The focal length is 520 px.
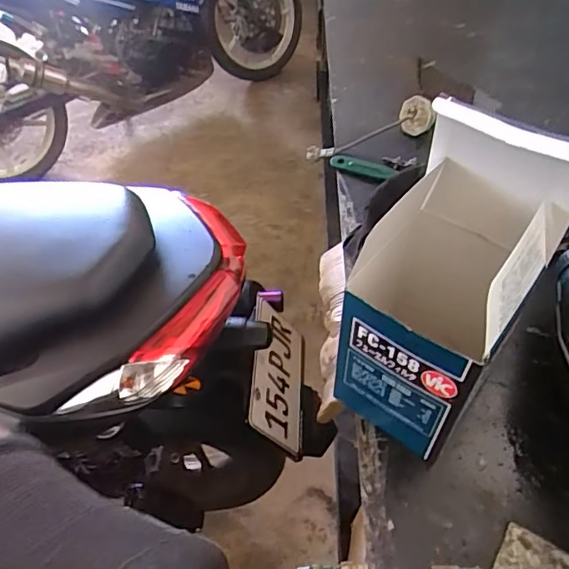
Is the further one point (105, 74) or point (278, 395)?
point (105, 74)

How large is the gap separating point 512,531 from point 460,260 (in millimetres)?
213

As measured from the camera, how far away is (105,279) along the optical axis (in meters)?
0.642

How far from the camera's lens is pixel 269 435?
0.803m

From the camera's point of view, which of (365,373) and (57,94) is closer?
(365,373)

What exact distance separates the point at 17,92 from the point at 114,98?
0.535m

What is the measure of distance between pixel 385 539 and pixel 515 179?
28.4 centimetres

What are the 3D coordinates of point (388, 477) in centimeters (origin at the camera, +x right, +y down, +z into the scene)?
(8.5, 15.8, 42.8)

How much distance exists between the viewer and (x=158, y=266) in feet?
2.136

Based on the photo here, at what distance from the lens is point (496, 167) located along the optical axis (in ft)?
1.223

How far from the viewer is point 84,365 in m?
0.589

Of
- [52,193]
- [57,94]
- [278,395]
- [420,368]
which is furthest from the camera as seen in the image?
[57,94]

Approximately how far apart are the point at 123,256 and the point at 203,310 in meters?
0.122

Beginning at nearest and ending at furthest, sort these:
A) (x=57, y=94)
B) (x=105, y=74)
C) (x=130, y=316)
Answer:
(x=130, y=316) → (x=57, y=94) → (x=105, y=74)

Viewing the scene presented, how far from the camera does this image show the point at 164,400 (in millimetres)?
786

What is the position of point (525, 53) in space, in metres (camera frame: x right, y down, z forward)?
(0.552, -0.529, 1.200)

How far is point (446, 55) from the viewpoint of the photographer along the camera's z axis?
1.359 metres

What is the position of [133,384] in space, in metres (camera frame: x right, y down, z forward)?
(-0.175, 0.115, 0.603)

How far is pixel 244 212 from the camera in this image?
249.5 cm

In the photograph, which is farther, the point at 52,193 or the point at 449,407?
the point at 52,193

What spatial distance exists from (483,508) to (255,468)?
0.767 metres

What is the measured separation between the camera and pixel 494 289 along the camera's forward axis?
0.993 feet

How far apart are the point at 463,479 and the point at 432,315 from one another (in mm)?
137
